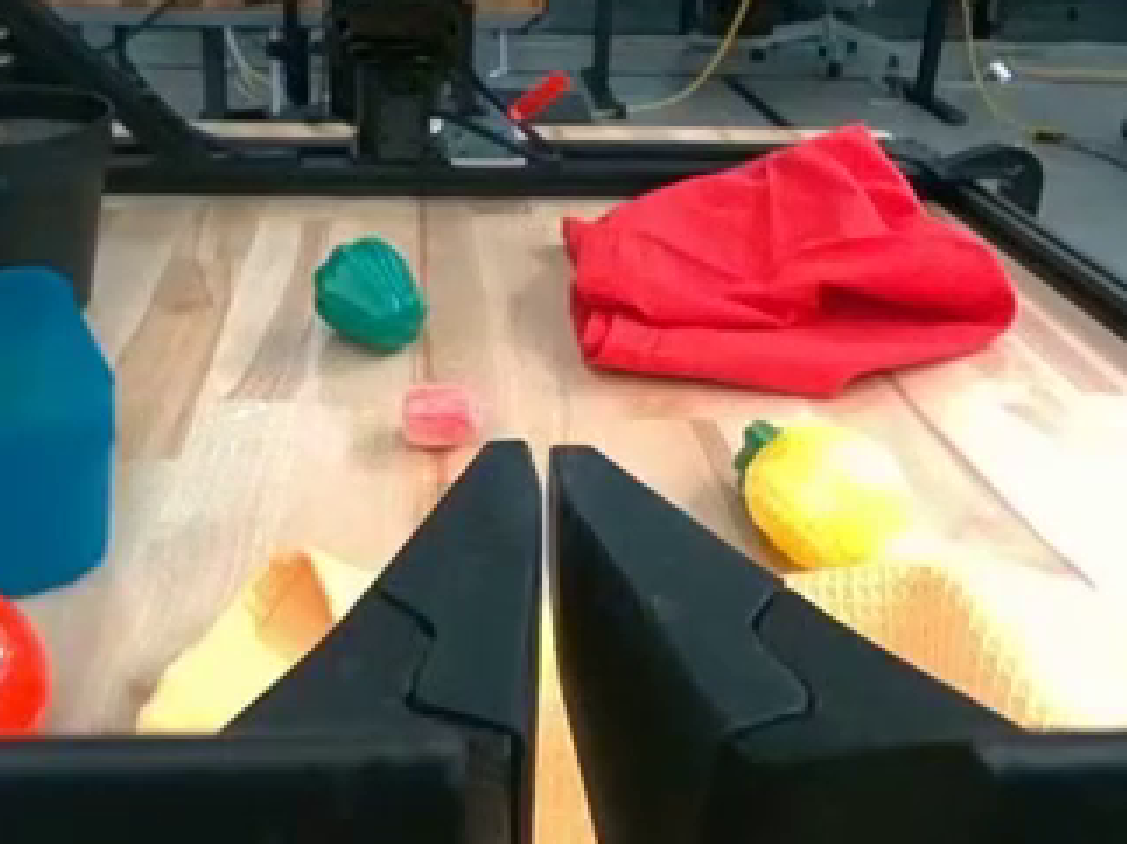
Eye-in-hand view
[request] What distance separates the green bumpy toy fruit near [369, 288] from the camera? [mm] No need to be exact.
[reply] ~520 millimeters.
[request] How much is the width of the green bumpy toy fruit near [369, 288]? [mm] No need to be exact.
[reply] ~54 millimeters.
